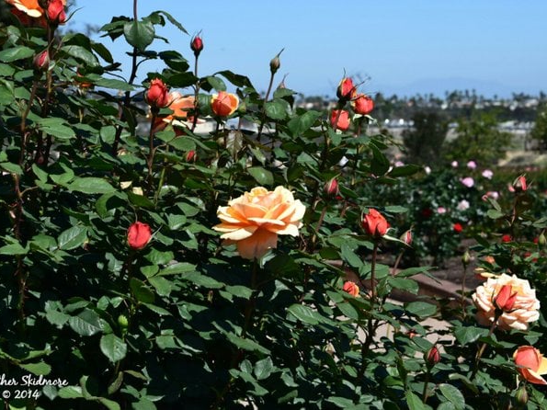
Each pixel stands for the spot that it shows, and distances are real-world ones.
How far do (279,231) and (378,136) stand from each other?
61cm

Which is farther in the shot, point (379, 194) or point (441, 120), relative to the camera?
point (441, 120)

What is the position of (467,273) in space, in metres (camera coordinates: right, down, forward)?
(1.58, 0.56, 5.84)

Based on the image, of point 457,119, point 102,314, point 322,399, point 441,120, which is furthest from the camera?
point 457,119

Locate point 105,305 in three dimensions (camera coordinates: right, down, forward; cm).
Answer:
(-31, 19, 133)

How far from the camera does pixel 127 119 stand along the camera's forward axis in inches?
59.7

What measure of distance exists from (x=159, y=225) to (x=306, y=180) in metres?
0.44

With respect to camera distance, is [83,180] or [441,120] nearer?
[83,180]

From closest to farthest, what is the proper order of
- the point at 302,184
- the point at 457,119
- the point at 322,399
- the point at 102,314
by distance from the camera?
the point at 102,314 < the point at 322,399 < the point at 302,184 < the point at 457,119

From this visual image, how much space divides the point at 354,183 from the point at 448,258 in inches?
193

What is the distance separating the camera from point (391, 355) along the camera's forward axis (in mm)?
1624

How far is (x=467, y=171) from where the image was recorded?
8.25 m

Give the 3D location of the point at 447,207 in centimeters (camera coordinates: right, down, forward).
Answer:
(163, 2, 672)

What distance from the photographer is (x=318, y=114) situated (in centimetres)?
154

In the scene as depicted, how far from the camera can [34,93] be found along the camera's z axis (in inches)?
51.8

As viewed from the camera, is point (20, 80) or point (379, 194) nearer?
point (20, 80)

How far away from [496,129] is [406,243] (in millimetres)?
25097

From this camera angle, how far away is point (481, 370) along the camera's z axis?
180 centimetres

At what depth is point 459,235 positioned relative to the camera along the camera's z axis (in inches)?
260

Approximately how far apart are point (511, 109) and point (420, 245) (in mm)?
74079

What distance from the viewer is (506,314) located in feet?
5.49

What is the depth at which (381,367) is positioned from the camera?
1.62 metres

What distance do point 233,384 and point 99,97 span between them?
825 mm
